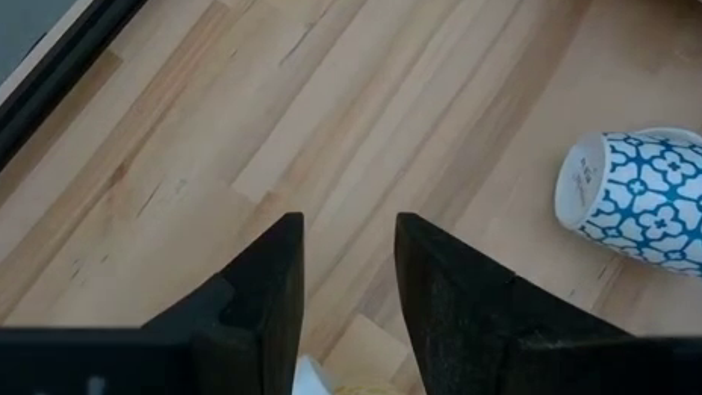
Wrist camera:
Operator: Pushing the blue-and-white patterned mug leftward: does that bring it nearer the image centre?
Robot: yes
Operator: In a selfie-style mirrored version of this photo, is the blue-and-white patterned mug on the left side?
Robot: yes
